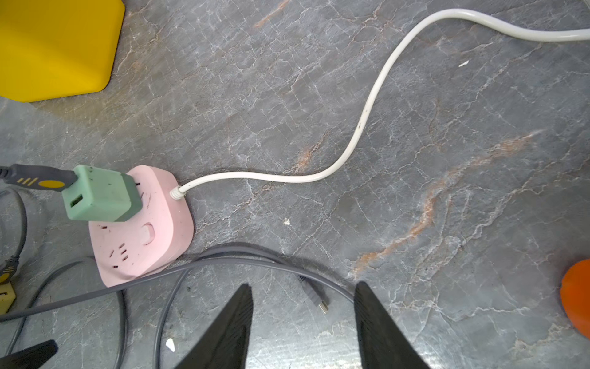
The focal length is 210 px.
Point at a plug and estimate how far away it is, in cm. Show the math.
Location: (101, 197)
Edge pixels: (100, 220), (103, 169)
Size in the image = √((103 - 100)² + (220 - 169)²) = 51 px
Real size ≈ 4.1 cm
Distance = focal length × real size / size in the image = 210 × 4.1 / 51 = 16.9 cm
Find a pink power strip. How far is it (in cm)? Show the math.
Location: (136, 246)
Edge pixels: (90, 236), (187, 206)
Size in the image = √((187 - 90)² + (236 - 206)²) = 102 px
Real size ≈ 10.4 cm
Distance = focal length × real size / size in the image = 210 × 10.4 / 102 = 21.4 cm
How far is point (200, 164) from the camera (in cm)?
23.2
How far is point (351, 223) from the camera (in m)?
0.18
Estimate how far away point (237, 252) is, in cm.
20.1
